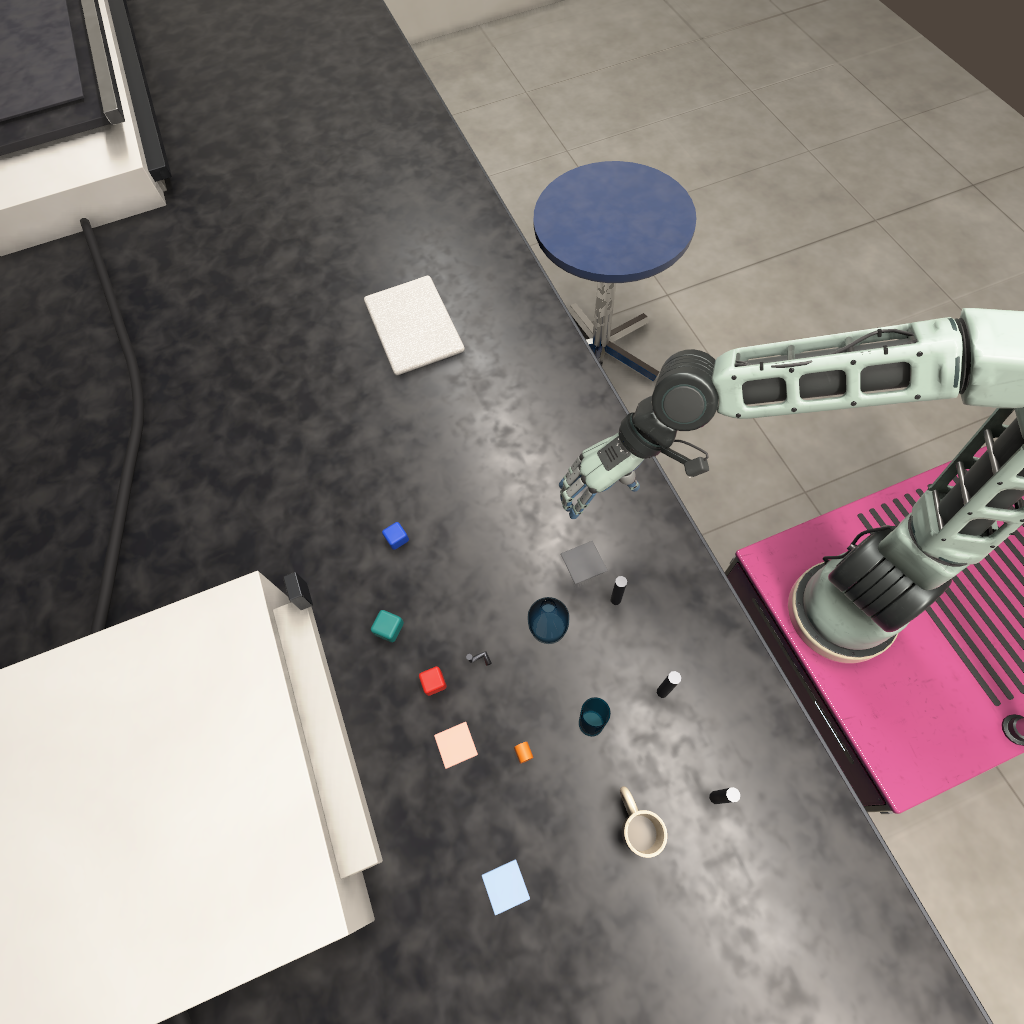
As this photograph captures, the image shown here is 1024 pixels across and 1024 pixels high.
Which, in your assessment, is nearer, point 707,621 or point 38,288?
point 707,621

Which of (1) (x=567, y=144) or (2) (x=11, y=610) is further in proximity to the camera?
(1) (x=567, y=144)

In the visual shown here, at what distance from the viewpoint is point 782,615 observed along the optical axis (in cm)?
123.9

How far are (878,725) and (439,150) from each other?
1556 millimetres

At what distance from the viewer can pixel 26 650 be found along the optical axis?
107.7 centimetres

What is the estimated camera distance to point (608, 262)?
5.553 ft

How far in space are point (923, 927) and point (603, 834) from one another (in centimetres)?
42.4

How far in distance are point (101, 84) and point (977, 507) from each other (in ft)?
6.062

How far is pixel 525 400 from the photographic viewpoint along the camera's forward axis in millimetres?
1242

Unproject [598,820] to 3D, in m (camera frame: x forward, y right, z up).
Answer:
(0.923, 0.123, -0.439)

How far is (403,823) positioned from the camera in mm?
935

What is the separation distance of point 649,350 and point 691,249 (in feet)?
1.712

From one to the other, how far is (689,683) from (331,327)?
0.978 m

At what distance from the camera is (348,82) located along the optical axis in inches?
67.25

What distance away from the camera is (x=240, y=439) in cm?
123.7

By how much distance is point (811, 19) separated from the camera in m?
3.098

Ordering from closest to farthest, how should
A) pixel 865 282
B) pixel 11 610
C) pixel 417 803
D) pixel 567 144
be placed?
pixel 417 803 < pixel 11 610 < pixel 865 282 < pixel 567 144

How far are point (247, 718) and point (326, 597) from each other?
9.97 inches

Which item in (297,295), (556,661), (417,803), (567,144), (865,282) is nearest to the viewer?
(417,803)

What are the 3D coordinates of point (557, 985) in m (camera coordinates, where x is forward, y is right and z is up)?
(0.842, 0.059, -0.614)

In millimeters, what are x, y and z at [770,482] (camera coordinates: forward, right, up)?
(2050, 816, 93)

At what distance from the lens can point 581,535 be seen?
111.5 centimetres

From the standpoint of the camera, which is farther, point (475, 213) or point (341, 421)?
point (475, 213)
